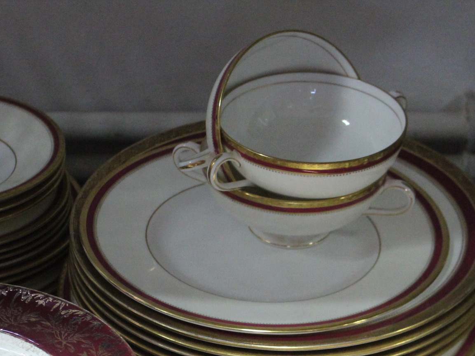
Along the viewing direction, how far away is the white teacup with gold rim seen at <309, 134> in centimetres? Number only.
101.9

